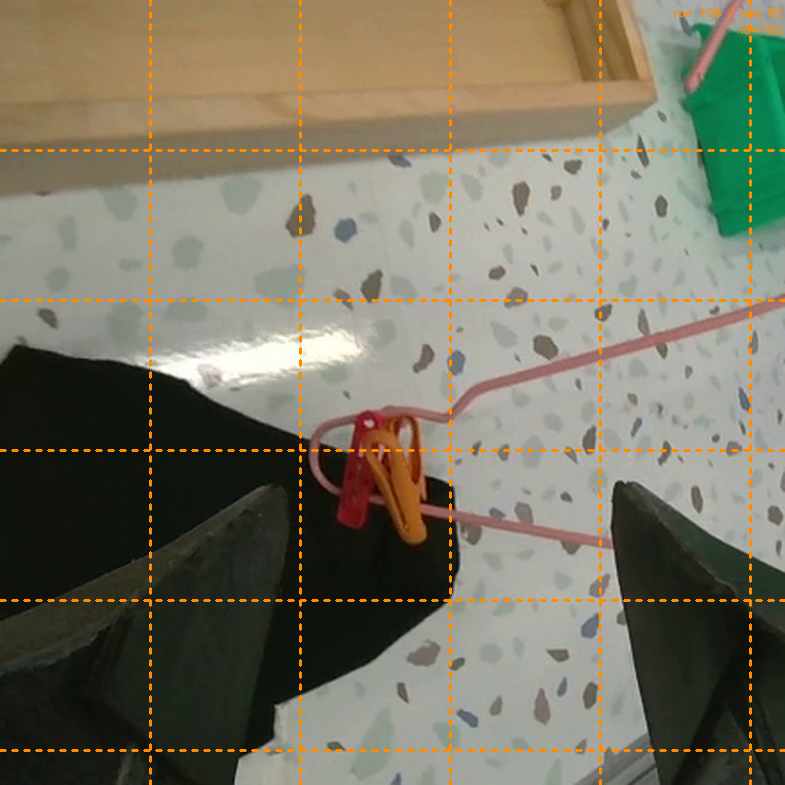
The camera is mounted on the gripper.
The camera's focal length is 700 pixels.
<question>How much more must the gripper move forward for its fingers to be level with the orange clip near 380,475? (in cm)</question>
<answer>Looks like 9.0 centimetres.</answer>
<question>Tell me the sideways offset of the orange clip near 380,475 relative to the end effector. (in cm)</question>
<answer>Around 3.8 centimetres left.</answer>
